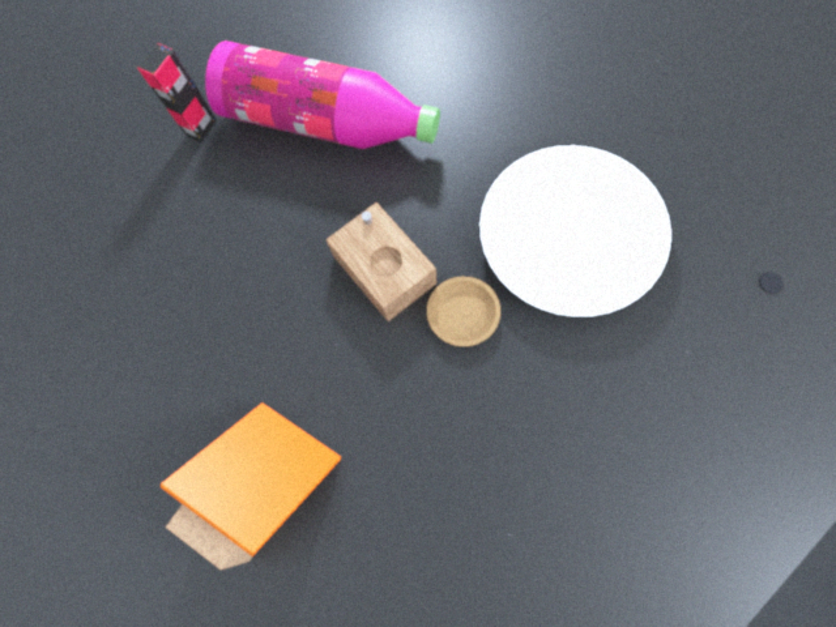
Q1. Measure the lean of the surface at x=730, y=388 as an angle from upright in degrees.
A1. 90°

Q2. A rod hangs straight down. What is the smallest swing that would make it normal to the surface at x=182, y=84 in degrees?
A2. 90°

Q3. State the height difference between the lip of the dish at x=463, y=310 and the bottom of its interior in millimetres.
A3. 8 millimeters

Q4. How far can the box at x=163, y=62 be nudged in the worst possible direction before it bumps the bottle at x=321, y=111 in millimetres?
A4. 12 millimeters

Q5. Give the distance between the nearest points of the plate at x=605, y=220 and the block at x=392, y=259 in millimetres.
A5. 44 millimeters

